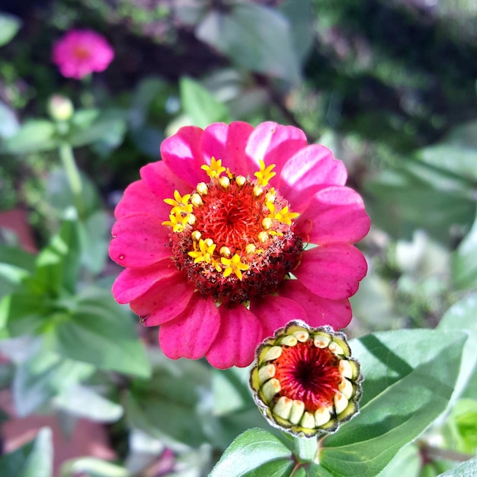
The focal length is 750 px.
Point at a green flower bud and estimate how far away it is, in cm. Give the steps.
Location: (306, 380)
Endpoints: (280, 328), (331, 432)
Span in the image = sqrt((331 - 280)^2 + (432 - 328)^2) = 116 px
Actual span ≈ 2.4 cm
Distance = focal length * actual span / span in the image = 750 * 2.4 / 116 = 15.5 cm
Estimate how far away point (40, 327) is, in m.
0.24
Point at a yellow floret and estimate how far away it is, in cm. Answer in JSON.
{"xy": [203, 251], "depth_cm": 17.1}
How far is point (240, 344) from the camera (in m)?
0.17
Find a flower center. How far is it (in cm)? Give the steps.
Location: (234, 235)
Endpoints: (202, 167), (263, 293)
Span in the image = sqrt((263 - 202)^2 + (293 - 167)^2) = 140 px
Actual span ≈ 3.3 cm
Distance = focal length * actual span / span in the image = 750 * 3.3 / 140 = 17.7 cm
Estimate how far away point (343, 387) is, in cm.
15.4
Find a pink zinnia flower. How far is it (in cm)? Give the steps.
Location: (238, 241)
Endpoints: (114, 291), (354, 193)
Span in the image = sqrt((354 - 114)^2 + (291 - 193)^2) = 259 px
Actual span ≈ 6.0 cm
Distance = focal length * actual span / span in the image = 750 * 6.0 / 259 = 17.4 cm
